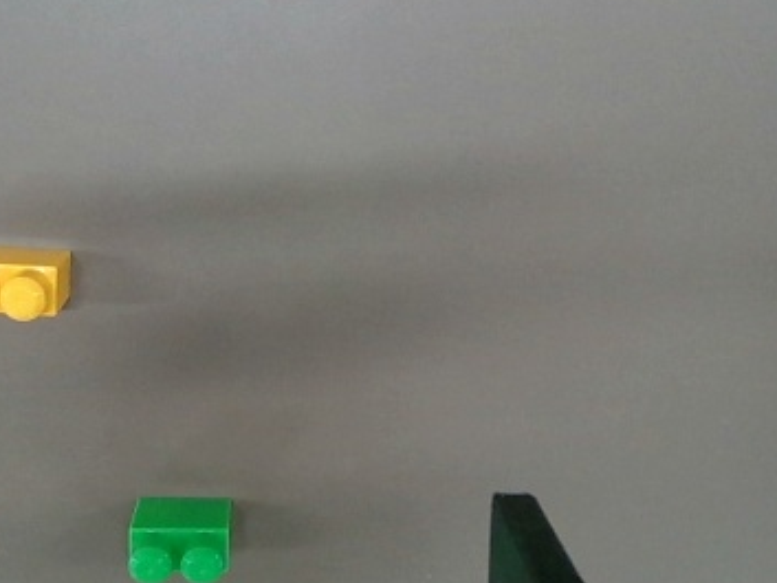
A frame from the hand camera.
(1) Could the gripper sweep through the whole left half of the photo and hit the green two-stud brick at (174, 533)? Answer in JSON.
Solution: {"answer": "yes"}
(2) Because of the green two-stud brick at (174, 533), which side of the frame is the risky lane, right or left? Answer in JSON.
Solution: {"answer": "left"}
